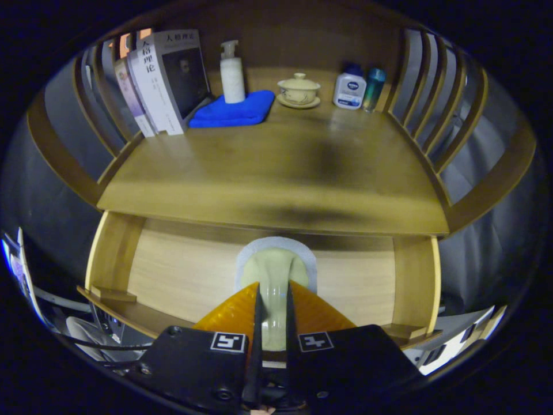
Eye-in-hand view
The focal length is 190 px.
I'd like the distance from the camera to the white pump bottle near (232, 75). (in cm) Return JSON.
=> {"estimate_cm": 26.7}
Of the cream lidded cup near (298, 89) and point (246, 317), which is a longer way from the camera? Return JSON.
=> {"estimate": "cream lidded cup near (298, 89)"}
Who is nearer to the camera, the drawer near (179, 276) or the countertop near (271, 173)? Return JSON.
=> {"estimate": "countertop"}
Work out how far the folded blue cloth near (234, 110) is from the camera's viewpoint. (in cm) Return JSON.
=> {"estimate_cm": 28.2}
What is the depth value of point (305, 165), in cm? Return JSON.
=> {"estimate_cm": 22.9}
Judging from the image, how far is the drawer near (179, 276) from the white lotion bottle near (349, 87), in cm? Return JSON.
=> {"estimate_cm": 52.0}
farther from camera: the teal bottle near (374, 87) or point (427, 224)? Return JSON.
=> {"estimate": "teal bottle near (374, 87)"}
